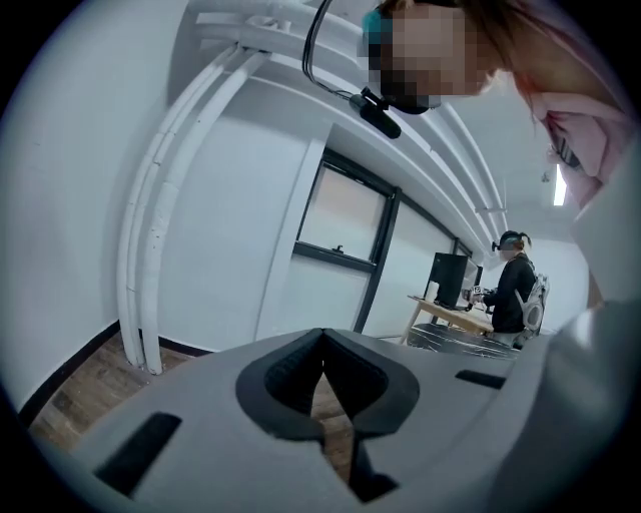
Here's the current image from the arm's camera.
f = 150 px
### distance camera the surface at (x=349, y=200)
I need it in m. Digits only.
1.323

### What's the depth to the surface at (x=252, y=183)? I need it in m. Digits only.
0.751

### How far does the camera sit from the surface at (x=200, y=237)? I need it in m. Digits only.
0.687

